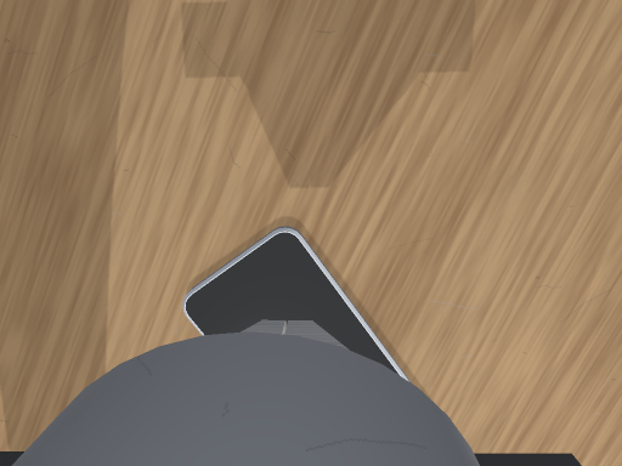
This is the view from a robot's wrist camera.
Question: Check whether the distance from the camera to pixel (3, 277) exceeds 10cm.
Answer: Yes

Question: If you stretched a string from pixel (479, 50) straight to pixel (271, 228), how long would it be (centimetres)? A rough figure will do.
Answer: It comes to 13cm.

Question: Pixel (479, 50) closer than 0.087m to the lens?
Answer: No

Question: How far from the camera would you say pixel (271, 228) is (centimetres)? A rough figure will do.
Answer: Roughly 21cm from the viewpoint.

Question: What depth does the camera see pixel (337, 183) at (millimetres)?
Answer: Maybe 211mm.

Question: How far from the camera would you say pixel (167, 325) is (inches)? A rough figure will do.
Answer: It's about 9in away.

